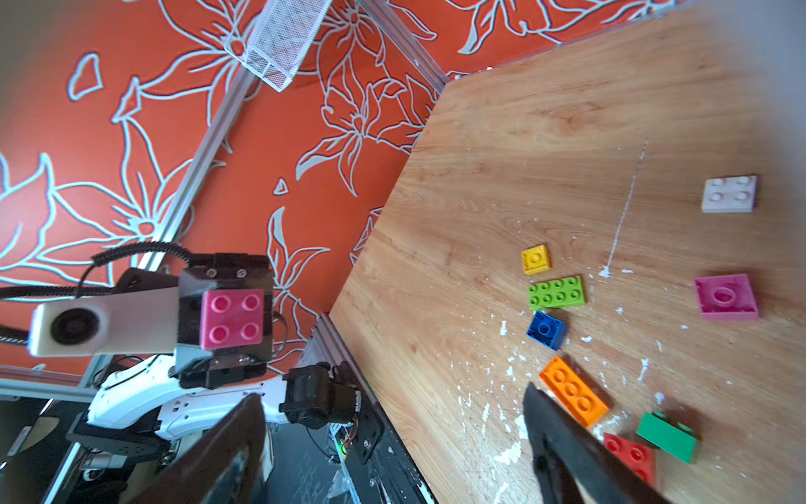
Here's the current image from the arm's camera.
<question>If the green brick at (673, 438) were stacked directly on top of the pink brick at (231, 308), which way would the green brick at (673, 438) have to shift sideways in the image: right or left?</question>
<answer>left</answer>
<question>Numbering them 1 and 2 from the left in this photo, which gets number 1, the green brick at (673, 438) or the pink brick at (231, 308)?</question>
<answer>the pink brick</answer>
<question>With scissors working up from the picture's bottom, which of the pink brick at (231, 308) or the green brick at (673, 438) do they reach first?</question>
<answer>the green brick</answer>
